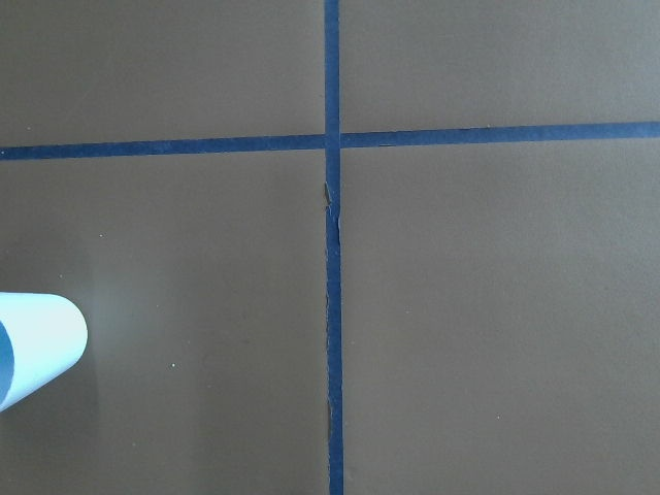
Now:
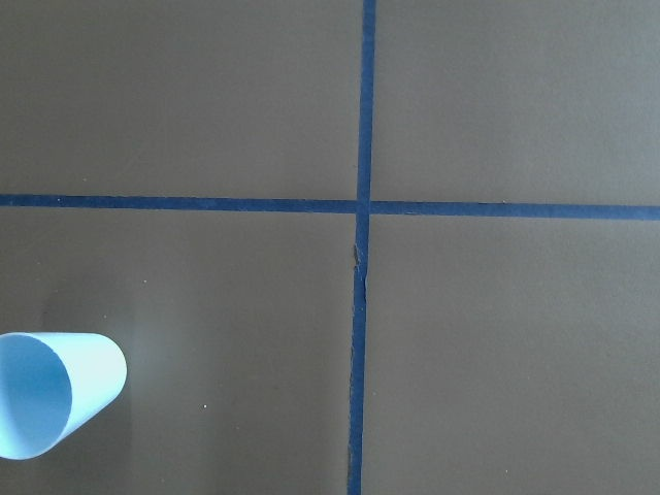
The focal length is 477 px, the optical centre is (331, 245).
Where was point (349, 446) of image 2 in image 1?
[328, 399]
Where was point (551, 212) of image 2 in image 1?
[540, 135]
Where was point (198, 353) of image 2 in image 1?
[163, 309]
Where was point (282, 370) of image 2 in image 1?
[253, 323]
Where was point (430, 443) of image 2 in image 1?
[416, 393]
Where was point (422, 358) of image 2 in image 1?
[403, 302]
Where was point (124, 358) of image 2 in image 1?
[83, 318]
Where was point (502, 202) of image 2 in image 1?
[486, 127]
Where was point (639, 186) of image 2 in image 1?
[639, 100]
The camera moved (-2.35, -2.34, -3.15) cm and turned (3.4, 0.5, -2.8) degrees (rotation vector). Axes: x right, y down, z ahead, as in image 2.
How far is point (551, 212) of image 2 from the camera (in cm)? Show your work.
In image 1: (540, 135)
Lens distortion: small
Corrected for the turn = (540, 135) rotated by (-3.4, -0.5, 2.8) degrees = (537, 175)
Shift in y = 175 - 212 = -37 px
Pixels from centre = 175 - 245 = -70 px
Depth = (focal length * move down - pixels from centre * move ahead) / shift = (477 * (-2.34) - (-70) * (-3.15)) / (-37) = (-1116.18 - 220.5) / (-37) = -1336.68 / (-37) = 36.1 cm
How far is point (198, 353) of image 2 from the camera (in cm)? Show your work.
In image 1: (163, 309)
Lens distortion: small
Corrected for the turn = (163, 309) rotated by (-3.4, -0.5, 2.8) degrees = (153, 330)
Shift in x = 153 - 198 = -45 px
Pixels from centre = 153 - 331 = -178 px
Depth = (focal length * move right - pixels from centre * move ahead) / shift = (477 * (-2.35) - (-178) * (-3.15)) / (-45) = (-1120.95 - 560.7) / (-45) = -1681.65 / (-45) = 37.4 cm
